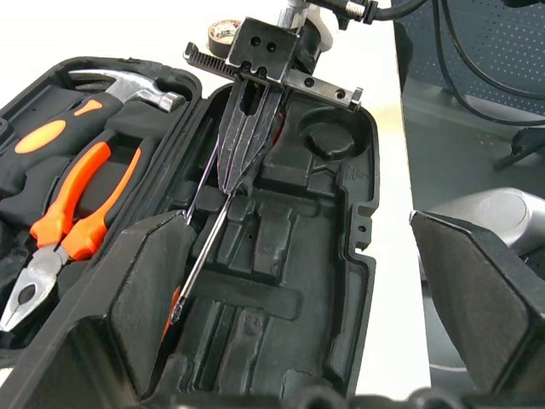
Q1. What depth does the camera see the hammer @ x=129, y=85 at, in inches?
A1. The camera is 11.0 in from the hammer @ x=129, y=85.

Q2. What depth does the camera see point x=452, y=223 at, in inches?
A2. The camera is 3.3 in from point x=452, y=223.

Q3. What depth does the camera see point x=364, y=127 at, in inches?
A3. The camera is 10.5 in from point x=364, y=127.

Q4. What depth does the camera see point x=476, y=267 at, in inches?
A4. The camera is 2.8 in from point x=476, y=267.

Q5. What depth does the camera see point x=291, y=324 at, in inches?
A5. The camera is 7.7 in from point x=291, y=324.

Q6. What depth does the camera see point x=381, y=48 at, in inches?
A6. The camera is 15.1 in from point x=381, y=48.

